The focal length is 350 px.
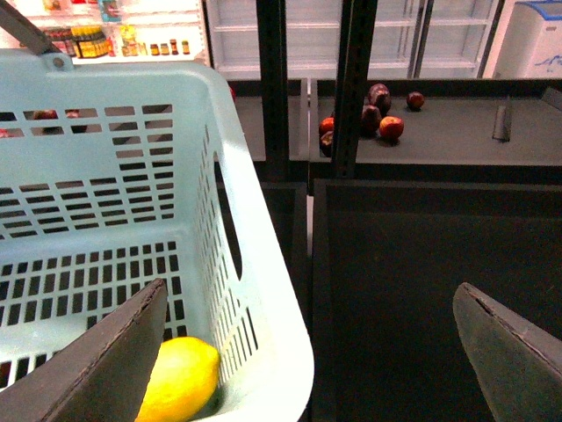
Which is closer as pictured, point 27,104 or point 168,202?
point 27,104

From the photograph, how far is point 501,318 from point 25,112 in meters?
0.35

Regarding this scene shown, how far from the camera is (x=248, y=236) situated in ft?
0.67

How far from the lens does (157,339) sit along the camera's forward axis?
0.09 m

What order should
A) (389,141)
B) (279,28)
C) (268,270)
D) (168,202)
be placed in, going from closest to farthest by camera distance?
(268,270)
(168,202)
(279,28)
(389,141)

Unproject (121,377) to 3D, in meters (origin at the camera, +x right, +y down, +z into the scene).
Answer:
(-0.035, 0.036, 0.076)

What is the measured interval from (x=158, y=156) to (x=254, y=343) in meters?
0.22

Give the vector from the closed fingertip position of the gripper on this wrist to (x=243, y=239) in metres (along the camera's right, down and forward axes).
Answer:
(-0.030, -0.008, 0.106)

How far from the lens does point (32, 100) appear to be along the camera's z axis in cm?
27.3

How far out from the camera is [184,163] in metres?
0.35

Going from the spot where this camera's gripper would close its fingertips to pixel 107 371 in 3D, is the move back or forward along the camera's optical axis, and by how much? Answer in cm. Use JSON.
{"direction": "back", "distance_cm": 3.0}

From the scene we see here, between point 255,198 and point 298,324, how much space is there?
86 millimetres

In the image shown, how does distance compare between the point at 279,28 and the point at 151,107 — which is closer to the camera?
the point at 151,107

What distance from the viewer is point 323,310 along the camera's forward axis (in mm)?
517

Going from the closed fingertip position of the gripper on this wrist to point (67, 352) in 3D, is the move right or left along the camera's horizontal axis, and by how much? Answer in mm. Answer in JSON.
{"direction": "left", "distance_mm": 51}

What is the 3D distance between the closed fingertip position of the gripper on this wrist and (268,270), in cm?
9.4

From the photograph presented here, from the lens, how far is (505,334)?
0.08 meters

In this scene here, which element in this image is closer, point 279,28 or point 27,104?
point 27,104

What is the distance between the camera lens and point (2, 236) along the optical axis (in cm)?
35.7

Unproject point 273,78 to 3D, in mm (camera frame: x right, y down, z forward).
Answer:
(-16, -274, 700)

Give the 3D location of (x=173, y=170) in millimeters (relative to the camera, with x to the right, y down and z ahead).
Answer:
(-110, -45, 355)

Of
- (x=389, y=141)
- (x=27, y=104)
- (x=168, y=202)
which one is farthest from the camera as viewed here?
(x=389, y=141)

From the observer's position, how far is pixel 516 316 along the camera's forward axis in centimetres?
8.1

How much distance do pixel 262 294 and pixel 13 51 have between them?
262 mm

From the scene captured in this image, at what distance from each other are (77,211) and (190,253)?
122mm

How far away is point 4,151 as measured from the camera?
0.29 meters

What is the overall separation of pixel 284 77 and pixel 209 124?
47.2 centimetres
